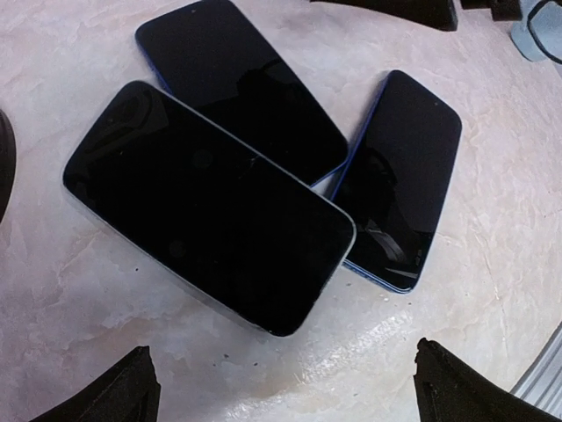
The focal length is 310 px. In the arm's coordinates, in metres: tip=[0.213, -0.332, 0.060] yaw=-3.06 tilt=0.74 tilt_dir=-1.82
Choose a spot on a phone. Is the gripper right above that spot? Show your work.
Phone: at (391, 189)
Spot straight below the gripper: (254, 338)
Offset right in the picture ~ 0.081 m
Offset up in the picture ~ 0.080 m
Picture right, in the arm's axes = (cos(yaw), sin(yaw)) = (cos(-3.06), sin(-3.06)) = (-0.997, -0.082)
Picture up, in the arm's axes = (-sin(yaw), cos(yaw)) = (0.082, -0.997)
Move = offset right * picture right + offset up * picture up = 0.081 * (-0.997, -0.082) + 0.080 * (0.082, -0.997) = (-0.074, -0.086) m
Target = tip + move = (0.213, -0.332) + (-0.074, -0.086) = (0.139, -0.418) m
Distance to move = sqrt((-0.074)**2 + (-0.086)**2) = 0.113 m
Lined up (within 0.02 m)? 0.113 >= 0.02, so no
